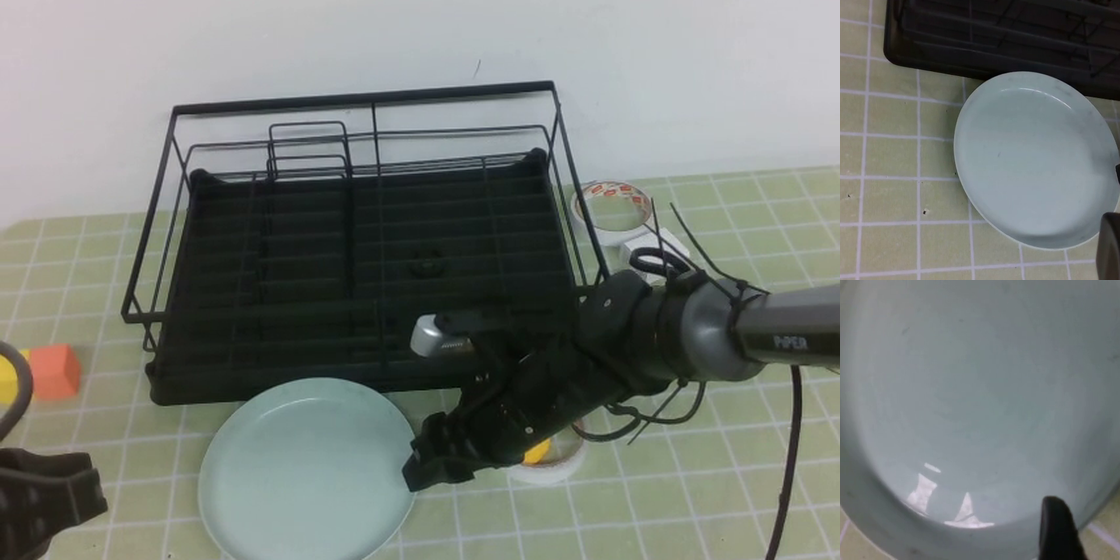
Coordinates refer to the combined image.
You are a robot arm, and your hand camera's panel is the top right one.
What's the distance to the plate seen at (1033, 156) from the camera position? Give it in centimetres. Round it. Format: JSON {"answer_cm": 41}
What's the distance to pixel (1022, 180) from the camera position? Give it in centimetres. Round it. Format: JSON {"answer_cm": 40}
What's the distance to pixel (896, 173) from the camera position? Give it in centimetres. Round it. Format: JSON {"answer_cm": 35}
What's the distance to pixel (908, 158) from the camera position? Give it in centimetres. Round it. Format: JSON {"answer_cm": 36}
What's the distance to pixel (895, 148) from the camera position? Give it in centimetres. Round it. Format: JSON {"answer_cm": 36}
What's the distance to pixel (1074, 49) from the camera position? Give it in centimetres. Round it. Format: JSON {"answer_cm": 47}
